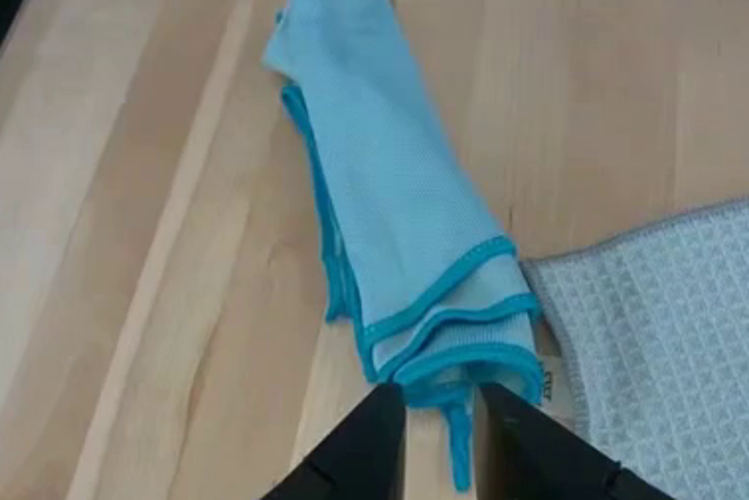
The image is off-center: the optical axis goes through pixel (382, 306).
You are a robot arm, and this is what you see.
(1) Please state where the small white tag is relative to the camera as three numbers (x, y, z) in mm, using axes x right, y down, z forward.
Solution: (65, 32, 241)
